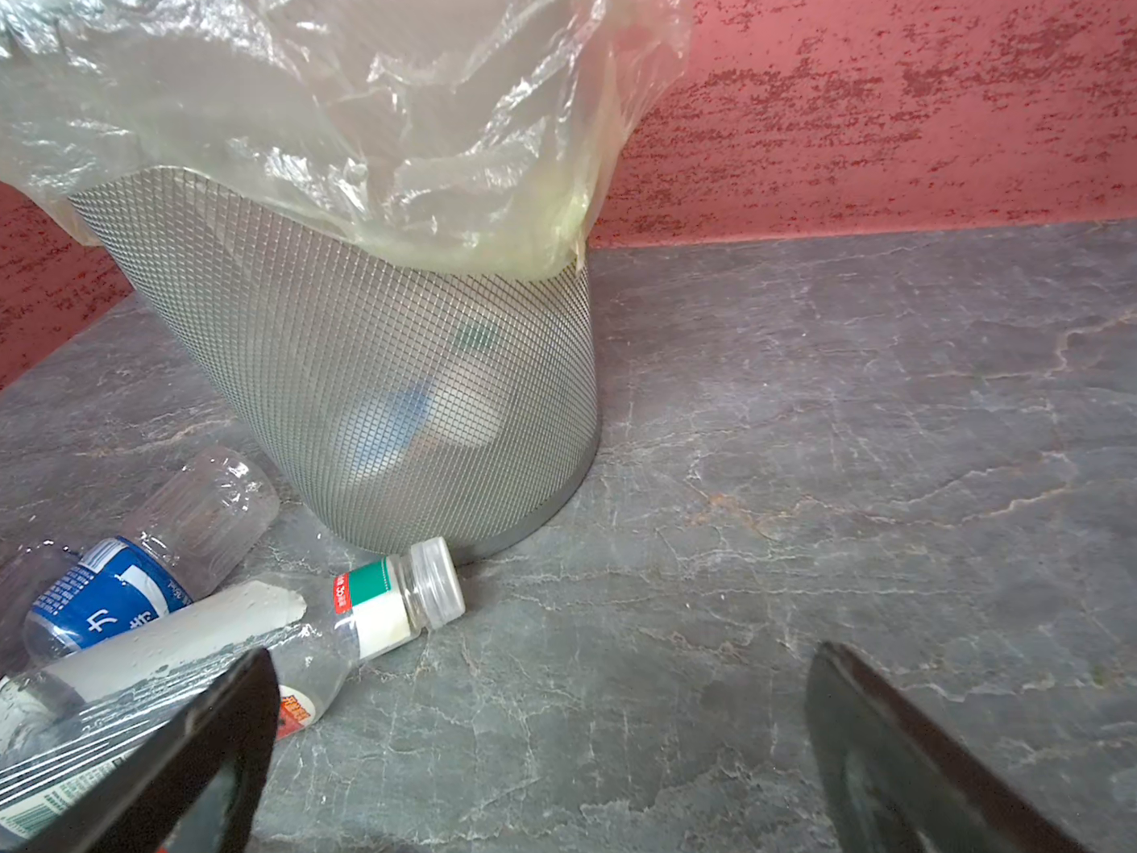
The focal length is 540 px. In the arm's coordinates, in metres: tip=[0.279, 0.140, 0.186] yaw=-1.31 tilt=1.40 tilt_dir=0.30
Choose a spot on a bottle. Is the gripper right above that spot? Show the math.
Bottle: at (63, 721)
Where the gripper would land: below the picture
Gap right in the picture ≈ -0.239 m
Gap up in the picture ≈ 0.062 m
Picture right, in the arm's axes = (cos(yaw), sin(yaw)) = (cos(-1.31), sin(-1.31)) = (0.258, -0.966)
Picture up, in the arm's axes = (-sin(yaw), cos(yaw)) = (0.966, 0.258)
Move = gap right * picture right + gap up * picture up = -0.239 * (0.258, -0.966) + 0.062 * (0.966, 0.258) = (-0.002, 0.247) m
New position = tip + move = (0.279, 0.140) + (-0.002, 0.247) = (0.277, 0.387) m
Length of the move = sqrt((-0.002)^2 + 0.247^2) = 0.247 m
Lined up (within 0.02 m)? 0.247 >= 0.02, so no
